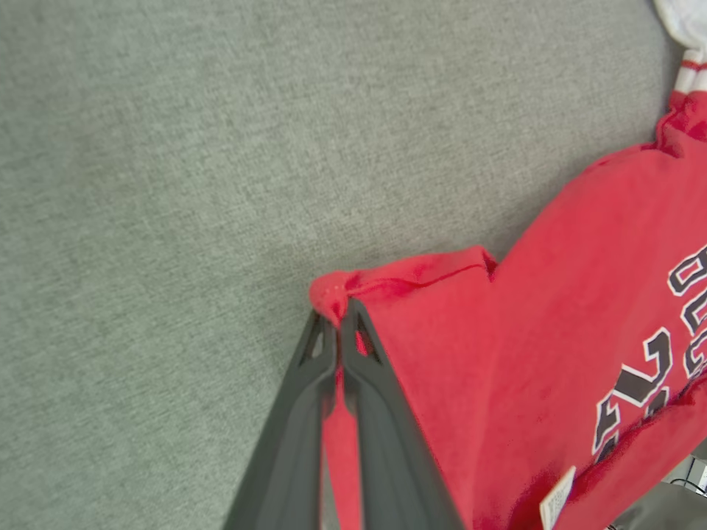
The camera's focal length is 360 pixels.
Query: Is point x=442, y=117 nearer the camera than point x=134, y=329 is? (Y/N)
Result: N
Query: What's the 3D distance point x=657, y=304 to point x=256, y=168?
Result: The vector from point x=657, y=304 to point x=256, y=168 has a length of 8.0 in.
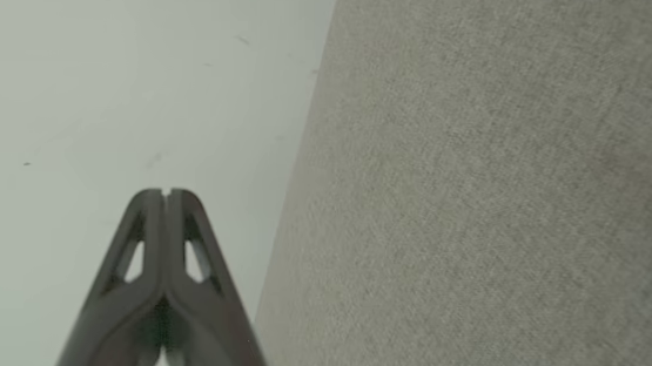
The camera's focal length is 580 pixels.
Query: What's the 3D distance point x=81, y=251 to point x=5, y=11?
Result: The vector from point x=81, y=251 to point x=5, y=11 has a length of 7.1 in.
